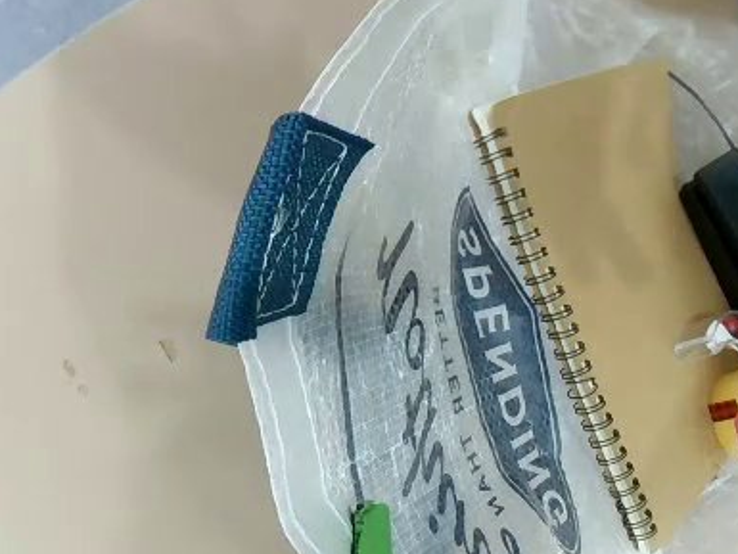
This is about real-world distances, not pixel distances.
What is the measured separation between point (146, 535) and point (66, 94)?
26.1 centimetres

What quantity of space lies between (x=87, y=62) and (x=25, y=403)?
0.205 meters

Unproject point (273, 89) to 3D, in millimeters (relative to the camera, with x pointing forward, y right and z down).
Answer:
(389, -54, -109)

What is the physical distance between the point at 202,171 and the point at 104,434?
0.512ft

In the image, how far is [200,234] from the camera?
0.375 metres

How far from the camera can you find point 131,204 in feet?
1.232

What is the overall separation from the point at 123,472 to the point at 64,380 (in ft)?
0.202

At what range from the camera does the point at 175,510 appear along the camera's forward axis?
355mm

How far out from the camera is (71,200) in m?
0.374

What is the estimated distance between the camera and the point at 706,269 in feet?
0.954

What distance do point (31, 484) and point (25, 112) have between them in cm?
22.0

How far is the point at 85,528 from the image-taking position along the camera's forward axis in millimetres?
350

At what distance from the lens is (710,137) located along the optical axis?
322 millimetres

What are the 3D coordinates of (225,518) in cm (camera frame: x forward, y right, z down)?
(35.6, -7.8, 13.0)

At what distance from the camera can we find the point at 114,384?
0.362 metres

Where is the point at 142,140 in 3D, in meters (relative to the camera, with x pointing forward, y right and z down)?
(0.380, -0.129, -0.080)

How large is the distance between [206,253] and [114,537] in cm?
16.7

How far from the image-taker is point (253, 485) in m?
0.359
